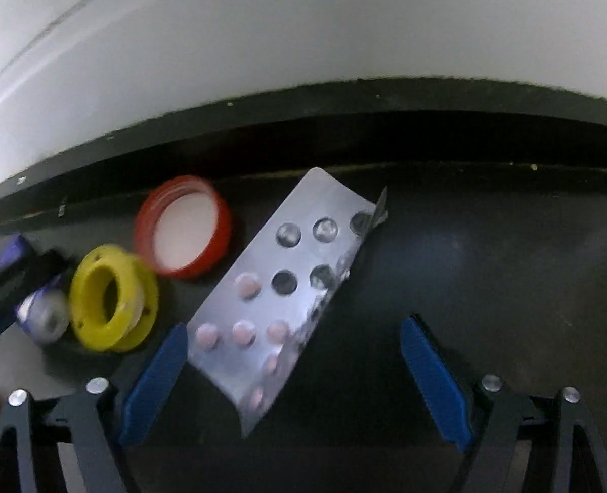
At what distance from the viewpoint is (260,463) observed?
11.4 cm

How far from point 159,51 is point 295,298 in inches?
4.62

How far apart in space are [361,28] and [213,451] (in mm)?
188

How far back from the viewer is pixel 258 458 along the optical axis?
11.5 centimetres

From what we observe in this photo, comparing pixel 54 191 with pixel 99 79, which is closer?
pixel 99 79

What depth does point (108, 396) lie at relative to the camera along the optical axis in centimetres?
6.4

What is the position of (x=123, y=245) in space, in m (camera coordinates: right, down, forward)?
(-0.107, 0.000, 0.162)

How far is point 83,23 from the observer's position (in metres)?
0.071

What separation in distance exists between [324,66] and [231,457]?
175 millimetres

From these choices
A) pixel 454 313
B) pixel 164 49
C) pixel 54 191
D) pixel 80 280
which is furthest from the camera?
pixel 54 191

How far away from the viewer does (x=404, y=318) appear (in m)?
0.122

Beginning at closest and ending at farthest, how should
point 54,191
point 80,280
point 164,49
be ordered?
point 164,49 < point 80,280 < point 54,191

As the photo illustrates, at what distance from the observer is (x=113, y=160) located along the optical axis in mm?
140

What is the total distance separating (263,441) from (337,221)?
0.105m

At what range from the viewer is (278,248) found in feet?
0.453

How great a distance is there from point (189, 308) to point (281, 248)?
0.055 meters

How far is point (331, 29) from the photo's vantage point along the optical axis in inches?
3.52

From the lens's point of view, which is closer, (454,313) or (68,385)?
(454,313)

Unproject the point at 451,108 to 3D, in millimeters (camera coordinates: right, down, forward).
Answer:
(60, -55, 106)

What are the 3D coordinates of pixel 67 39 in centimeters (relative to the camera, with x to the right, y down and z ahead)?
(-9.5, -8.3, 7.6)

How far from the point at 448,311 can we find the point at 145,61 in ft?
0.538

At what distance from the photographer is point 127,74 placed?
0.337 feet
